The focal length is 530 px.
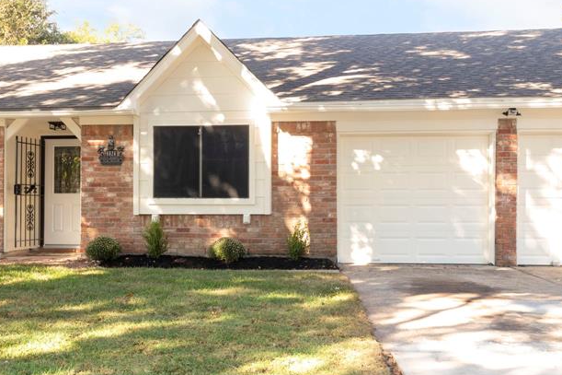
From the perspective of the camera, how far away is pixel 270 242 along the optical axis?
9.99 meters

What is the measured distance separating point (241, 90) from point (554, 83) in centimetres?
580

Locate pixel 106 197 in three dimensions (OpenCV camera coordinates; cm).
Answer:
(-342, 20, 1009)

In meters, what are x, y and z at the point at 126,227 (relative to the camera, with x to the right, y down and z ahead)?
(-3.01, 0.77, 10.04)

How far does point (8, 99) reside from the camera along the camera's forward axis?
409 inches

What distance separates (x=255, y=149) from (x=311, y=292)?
3.86 metres

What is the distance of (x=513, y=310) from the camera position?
6184mm

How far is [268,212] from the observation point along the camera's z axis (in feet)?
32.8

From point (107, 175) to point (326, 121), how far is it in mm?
4375

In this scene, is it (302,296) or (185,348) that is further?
(302,296)

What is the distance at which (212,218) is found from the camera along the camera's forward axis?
33.0 feet

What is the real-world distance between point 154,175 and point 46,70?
15.1ft

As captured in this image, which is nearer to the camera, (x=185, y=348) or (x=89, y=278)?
(x=185, y=348)

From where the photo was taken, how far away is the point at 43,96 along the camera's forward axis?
10.5 metres

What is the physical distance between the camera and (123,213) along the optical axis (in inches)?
396

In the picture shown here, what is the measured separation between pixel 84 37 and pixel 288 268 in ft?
93.5

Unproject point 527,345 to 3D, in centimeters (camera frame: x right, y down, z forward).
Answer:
(213, 137, 477)

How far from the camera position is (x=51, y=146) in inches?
463

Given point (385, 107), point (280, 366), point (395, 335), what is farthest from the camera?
point (385, 107)

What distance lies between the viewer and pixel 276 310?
19.1ft

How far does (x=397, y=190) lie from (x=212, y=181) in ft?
11.5

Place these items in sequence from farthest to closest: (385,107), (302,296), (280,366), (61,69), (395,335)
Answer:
(61,69) → (385,107) → (302,296) → (395,335) → (280,366)

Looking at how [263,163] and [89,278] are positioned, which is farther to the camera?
[263,163]
